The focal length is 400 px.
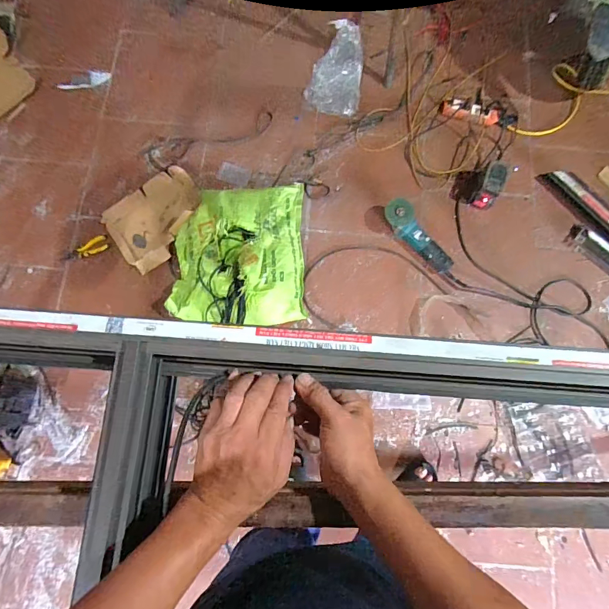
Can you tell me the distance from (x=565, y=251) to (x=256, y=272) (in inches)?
40.74

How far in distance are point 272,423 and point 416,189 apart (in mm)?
1208

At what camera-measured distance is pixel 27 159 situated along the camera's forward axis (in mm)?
1476

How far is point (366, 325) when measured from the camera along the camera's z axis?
4.329 feet

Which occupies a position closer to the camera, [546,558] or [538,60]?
[546,558]

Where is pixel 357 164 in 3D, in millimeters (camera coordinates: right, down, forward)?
(190, -500, 1459)

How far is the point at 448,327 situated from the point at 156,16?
1.658m

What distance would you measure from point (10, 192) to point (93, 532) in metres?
1.497

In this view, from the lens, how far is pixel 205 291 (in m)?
1.288

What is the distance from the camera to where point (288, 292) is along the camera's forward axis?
1.276 meters

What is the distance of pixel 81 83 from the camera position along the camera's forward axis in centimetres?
156.0

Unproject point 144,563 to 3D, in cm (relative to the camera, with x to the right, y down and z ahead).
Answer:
(-13.8, 22.3, 34.3)

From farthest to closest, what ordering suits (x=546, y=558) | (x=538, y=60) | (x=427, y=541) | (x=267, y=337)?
1. (x=538, y=60)
2. (x=546, y=558)
3. (x=267, y=337)
4. (x=427, y=541)

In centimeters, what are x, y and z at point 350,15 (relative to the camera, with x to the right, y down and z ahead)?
(17.1, -107.3, 152.8)

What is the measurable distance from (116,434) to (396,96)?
5.010 ft

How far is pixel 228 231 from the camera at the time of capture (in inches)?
52.80

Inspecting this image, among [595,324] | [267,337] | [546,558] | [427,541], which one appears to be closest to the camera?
[427,541]

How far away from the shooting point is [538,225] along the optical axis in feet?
4.551

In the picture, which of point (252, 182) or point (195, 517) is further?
point (252, 182)

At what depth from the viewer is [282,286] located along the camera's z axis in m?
1.279

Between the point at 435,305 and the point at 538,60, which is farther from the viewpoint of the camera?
the point at 538,60

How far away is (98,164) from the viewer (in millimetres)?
1469

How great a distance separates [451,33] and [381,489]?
1.773 meters
